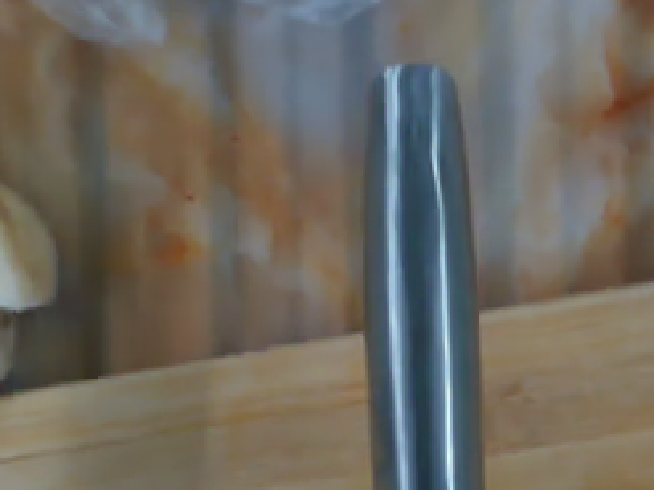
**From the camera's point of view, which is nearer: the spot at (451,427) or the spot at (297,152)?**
The spot at (451,427).

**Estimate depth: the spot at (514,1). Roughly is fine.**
35 cm.

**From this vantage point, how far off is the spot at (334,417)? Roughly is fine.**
33 cm.

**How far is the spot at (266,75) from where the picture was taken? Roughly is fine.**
36 cm.

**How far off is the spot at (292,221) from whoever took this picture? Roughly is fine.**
35 cm.

